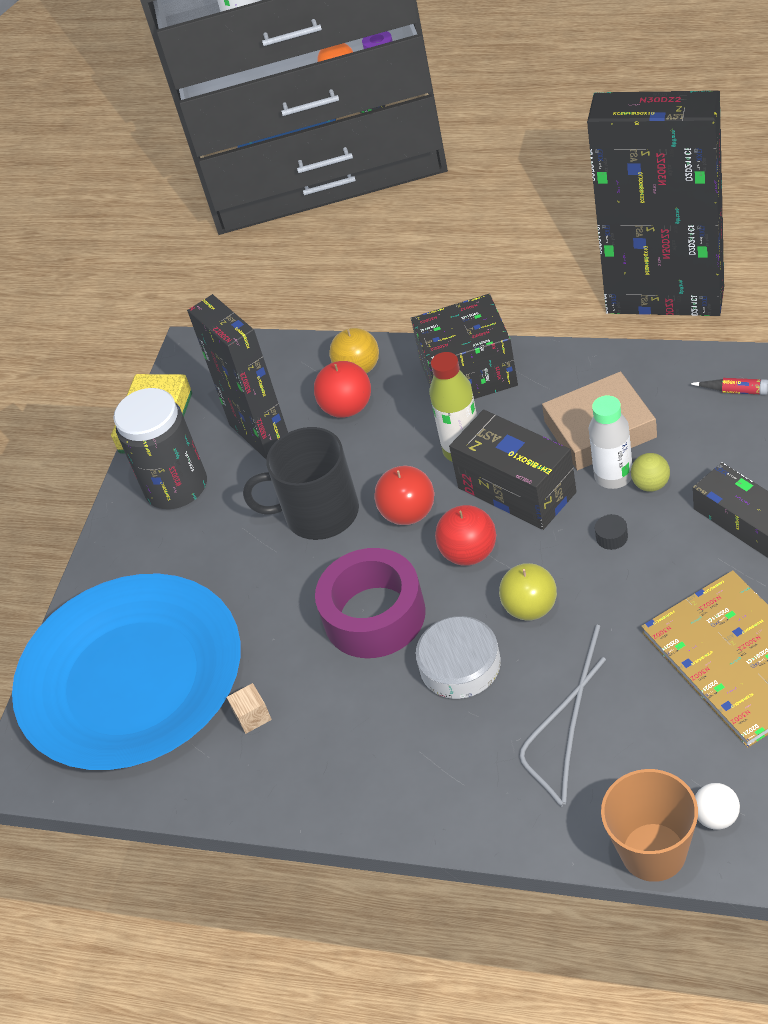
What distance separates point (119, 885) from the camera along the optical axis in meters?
2.601

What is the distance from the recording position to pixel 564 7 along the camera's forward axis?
3993mm

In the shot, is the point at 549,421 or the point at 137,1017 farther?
the point at 137,1017

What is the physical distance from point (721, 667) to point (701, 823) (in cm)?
17.8

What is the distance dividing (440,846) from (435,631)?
0.232m

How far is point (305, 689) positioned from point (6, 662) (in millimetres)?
1423

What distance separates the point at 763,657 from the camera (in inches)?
62.22

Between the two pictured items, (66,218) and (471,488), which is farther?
(66,218)

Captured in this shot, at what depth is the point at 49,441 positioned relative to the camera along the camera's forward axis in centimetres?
331.1

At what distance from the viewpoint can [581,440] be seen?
1.783 m

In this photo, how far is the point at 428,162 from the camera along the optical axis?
3.609 metres

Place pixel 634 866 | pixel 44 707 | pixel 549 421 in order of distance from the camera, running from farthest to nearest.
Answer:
pixel 549 421
pixel 44 707
pixel 634 866

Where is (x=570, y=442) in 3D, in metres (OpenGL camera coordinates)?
(0.210, 0.078, -1.784)

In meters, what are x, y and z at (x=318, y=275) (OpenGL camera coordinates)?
(-0.145, 0.522, -3.498)

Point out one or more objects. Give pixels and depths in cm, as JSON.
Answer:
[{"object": "marker", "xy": [736, 385], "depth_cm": 181.7}, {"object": "jar", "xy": [160, 448], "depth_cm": 178.8}]

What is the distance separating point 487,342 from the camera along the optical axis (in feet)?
6.047

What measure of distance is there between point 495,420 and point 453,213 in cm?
187.2

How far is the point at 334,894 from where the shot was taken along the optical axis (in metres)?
2.521
